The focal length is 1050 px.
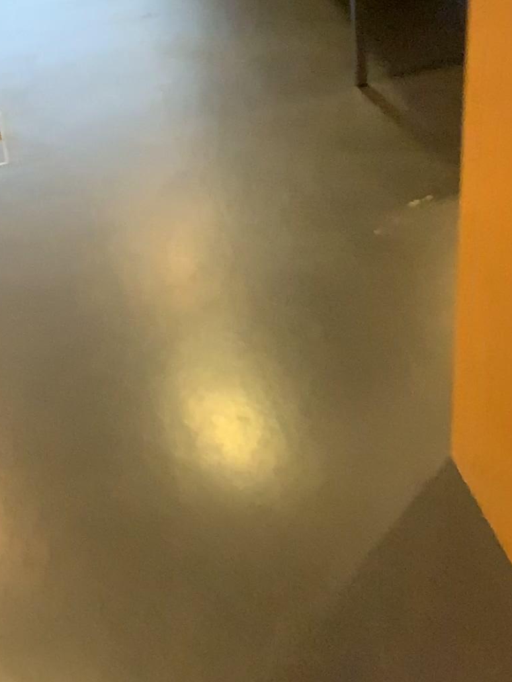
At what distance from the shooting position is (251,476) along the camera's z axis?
179 cm

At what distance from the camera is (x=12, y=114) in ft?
8.99

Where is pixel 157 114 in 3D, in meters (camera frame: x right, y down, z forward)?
(-0.26, -0.58, 2.68)

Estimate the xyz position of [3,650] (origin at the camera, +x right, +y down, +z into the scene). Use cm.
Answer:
(-37, 45, 159)

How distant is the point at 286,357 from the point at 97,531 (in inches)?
19.2

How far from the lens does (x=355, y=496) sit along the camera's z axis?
1.74m

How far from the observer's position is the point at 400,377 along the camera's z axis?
192 cm

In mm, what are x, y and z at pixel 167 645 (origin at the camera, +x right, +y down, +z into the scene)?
(-129, 438, 1568)

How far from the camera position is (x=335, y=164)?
96.3 inches

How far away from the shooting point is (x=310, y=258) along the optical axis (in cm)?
219

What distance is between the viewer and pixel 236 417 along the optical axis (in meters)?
1.89

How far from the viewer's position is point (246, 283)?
2152mm

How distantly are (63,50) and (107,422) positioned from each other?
149 cm

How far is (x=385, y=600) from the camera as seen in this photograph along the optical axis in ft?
5.22
